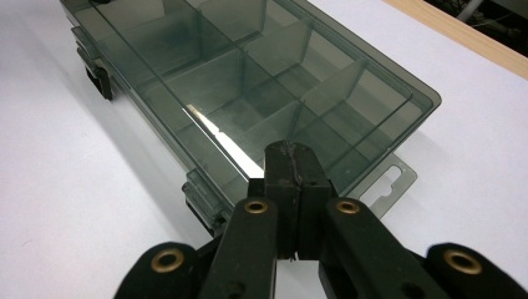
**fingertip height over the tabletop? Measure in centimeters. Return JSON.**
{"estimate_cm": 5}

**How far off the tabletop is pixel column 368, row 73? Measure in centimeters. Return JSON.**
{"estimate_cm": 3}

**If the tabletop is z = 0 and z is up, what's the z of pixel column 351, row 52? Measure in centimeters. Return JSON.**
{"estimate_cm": 4}

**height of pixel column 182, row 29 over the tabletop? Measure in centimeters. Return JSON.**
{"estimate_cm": 3}

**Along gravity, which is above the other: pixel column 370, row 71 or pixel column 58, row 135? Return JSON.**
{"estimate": "pixel column 370, row 71"}

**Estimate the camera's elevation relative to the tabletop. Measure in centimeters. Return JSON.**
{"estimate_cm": 15}

